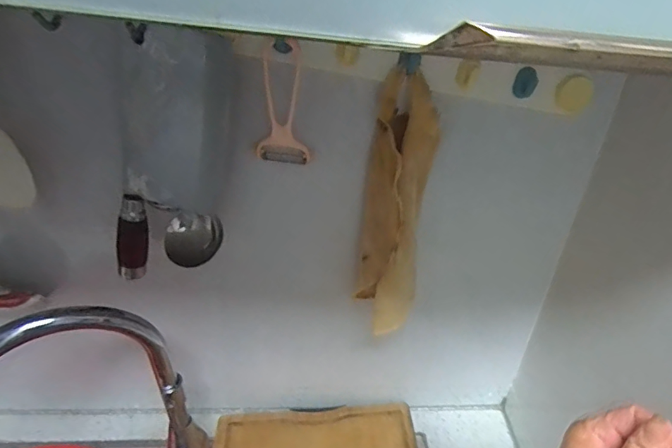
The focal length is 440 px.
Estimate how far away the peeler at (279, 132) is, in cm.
47.5
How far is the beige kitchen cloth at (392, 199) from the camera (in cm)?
51.8
